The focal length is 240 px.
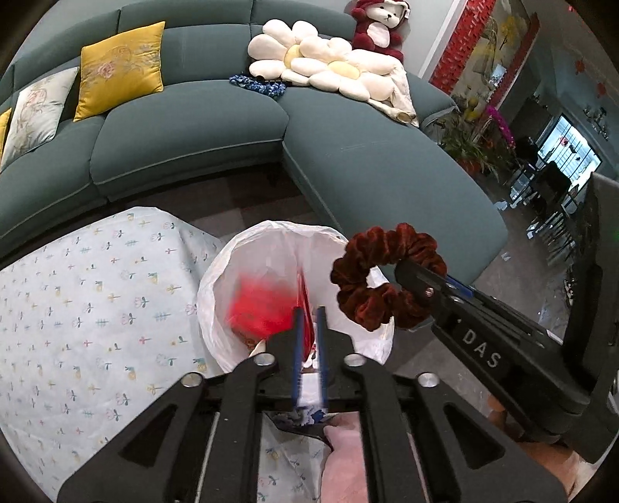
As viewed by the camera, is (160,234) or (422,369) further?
(422,369)

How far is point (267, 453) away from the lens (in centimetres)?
19.2

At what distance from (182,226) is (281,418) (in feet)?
1.370

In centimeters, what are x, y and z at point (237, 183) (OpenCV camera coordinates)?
(-33.4, -30.8, 102.7)

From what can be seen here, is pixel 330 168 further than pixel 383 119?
No

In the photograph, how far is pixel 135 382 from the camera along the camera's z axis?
0.194m

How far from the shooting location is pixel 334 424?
1.152ft

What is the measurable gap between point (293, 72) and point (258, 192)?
62.6 cm

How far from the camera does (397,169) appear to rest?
2.145ft

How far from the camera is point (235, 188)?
39.66 inches

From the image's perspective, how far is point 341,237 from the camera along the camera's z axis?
0.367 metres

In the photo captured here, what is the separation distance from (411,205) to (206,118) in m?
0.665

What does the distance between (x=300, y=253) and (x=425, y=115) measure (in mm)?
1151

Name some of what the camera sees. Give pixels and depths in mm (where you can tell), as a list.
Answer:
- dark red velvet scrunchie (387, 279)
- white bag (216, 279): 264 mm
- pale floral cloth (77, 309)
- blurred red packet (259, 305)
- teal corner sofa (193, 127): 594 mm

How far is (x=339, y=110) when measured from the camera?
0.796m

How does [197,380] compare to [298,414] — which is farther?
[298,414]

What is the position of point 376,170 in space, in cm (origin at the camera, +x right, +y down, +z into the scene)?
(18.4, -22.6, 62.4)

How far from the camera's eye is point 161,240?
0.310 m
